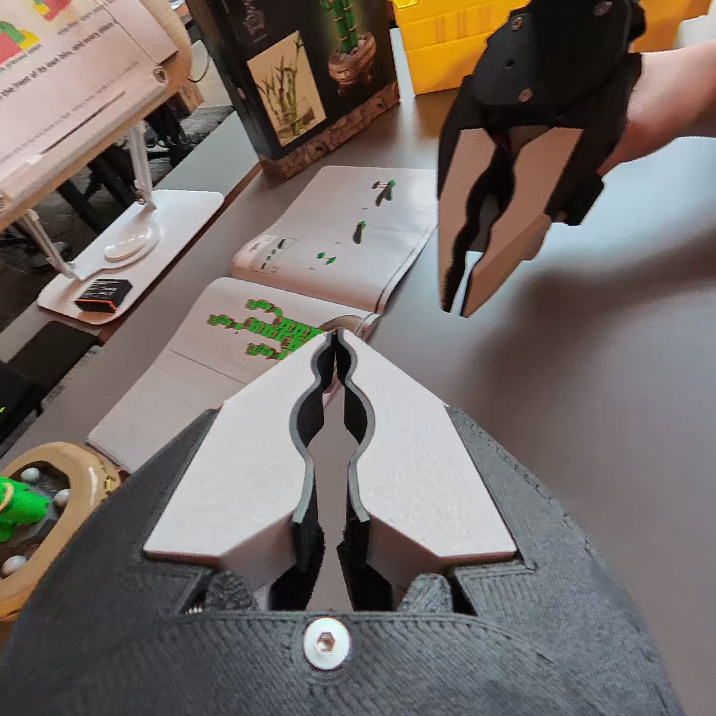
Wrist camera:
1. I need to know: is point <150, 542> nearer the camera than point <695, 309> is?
Yes.
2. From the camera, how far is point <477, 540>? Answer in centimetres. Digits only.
6.6
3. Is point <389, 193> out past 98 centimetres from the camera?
No.
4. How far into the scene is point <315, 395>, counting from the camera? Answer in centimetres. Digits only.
10.4
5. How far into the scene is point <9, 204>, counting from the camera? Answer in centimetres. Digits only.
29.2
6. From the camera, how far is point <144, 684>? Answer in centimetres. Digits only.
4.4
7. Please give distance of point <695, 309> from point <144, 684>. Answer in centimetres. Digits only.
32.0
